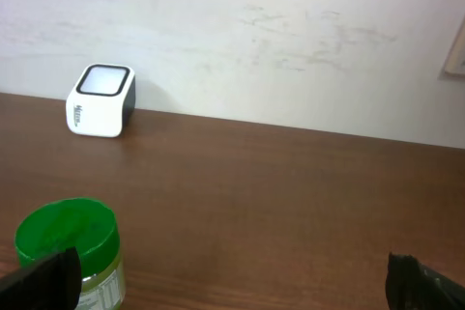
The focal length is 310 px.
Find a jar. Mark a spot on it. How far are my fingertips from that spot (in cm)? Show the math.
Where the fingertips would meet: at (224, 271), depth ≈ 9.5 cm
Jar: at (72, 223), depth ≈ 22.2 cm
Forward = object depth − fingertip depth = 22.2 − 9.5 = 12.7 cm
Right of the fingertips ≈ -10.9 cm
Down from the fingertips ≈ 1.3 cm
Straight-line distance = √(forward² + right² + down²) = √(12.7² + (-10.9)² + 1.3²) = 16.8 cm
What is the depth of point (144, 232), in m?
0.34
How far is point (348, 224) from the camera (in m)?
0.38
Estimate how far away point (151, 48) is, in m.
0.58
